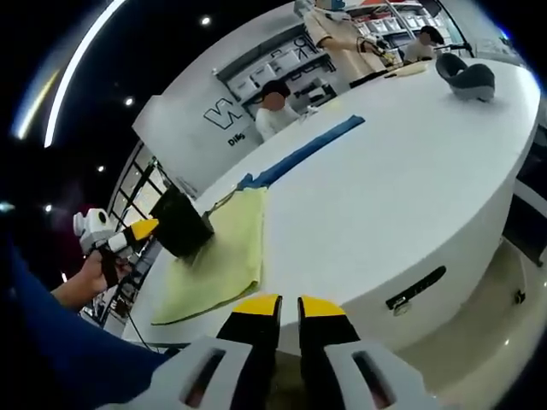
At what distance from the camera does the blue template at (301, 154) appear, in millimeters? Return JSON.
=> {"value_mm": 430}
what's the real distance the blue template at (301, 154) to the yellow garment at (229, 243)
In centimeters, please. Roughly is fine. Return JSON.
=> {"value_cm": 27}
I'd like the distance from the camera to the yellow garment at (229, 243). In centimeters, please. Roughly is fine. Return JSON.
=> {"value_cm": 32}
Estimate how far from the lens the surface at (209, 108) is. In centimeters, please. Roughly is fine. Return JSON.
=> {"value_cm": 237}
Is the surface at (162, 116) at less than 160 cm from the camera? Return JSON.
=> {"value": false}
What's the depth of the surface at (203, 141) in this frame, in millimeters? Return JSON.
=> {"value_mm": 2614}
